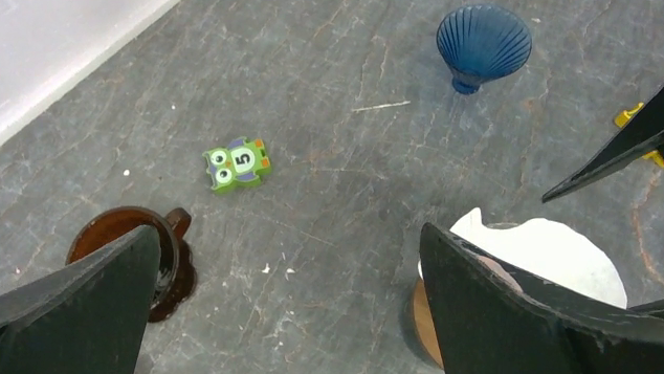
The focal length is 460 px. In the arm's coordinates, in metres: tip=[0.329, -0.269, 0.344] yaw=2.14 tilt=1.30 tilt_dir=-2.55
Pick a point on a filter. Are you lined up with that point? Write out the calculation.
Filter: pixel (554, 256)
Where the gripper would land if lowered vertically: (321, 332)
Gap right in the image: about 0.139 m
Gap up in the image: about 0.019 m
Image right, in the arm's axes = (cos(yaw), sin(yaw)) = (cos(2.14), sin(2.14)) = (-0.539, 0.842)
Image up, in the arm's axes = (-sin(yaw), cos(yaw)) = (-0.842, -0.539)
Move = gap right * image right + gap up * image up = 0.139 * (-0.539, 0.842) + 0.019 * (-0.842, -0.539) = (-0.091, 0.107) m
Goal = tip + move = (0.329, -0.269) + (-0.091, 0.107) = (0.238, -0.162) m
Distance to move = sqrt((-0.091)^2 + 0.107^2) = 0.140 m
Lined up (within 0.02 m)? 0.140 >= 0.02, so no
